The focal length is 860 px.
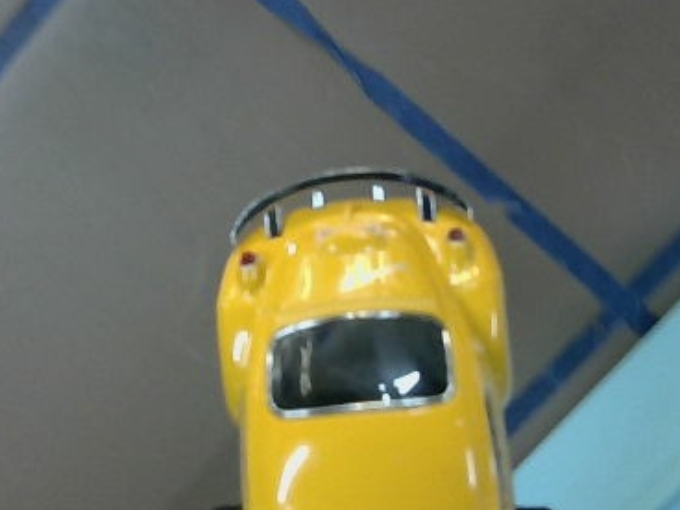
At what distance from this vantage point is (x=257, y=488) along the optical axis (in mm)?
129

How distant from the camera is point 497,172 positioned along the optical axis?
32.0 cm

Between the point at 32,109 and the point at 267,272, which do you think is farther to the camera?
the point at 32,109

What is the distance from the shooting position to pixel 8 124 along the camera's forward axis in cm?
32.1

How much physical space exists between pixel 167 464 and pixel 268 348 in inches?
8.95

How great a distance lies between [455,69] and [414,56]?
1.6cm

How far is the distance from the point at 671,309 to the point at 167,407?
0.647ft

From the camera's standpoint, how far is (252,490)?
130 millimetres

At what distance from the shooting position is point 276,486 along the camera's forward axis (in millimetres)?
126

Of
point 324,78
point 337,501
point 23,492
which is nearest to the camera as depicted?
point 337,501

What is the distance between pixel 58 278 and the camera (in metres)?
0.330

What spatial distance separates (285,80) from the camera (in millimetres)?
316

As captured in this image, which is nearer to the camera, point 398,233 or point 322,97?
point 398,233

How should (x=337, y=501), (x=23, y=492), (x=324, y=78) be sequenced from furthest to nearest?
(x=23, y=492), (x=324, y=78), (x=337, y=501)

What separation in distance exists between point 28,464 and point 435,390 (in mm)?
265

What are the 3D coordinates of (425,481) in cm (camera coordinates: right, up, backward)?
(1.2, -3.2, -12.4)

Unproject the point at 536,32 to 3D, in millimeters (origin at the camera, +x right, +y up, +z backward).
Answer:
(71, 80, -311)

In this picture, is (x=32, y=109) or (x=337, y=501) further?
(x=32, y=109)

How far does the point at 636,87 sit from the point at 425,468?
0.231 meters

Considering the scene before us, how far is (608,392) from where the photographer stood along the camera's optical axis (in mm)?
319

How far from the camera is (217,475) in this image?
34.2 centimetres

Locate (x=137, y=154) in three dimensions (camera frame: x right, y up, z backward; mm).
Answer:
(-76, 38, -321)

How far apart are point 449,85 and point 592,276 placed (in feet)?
0.292
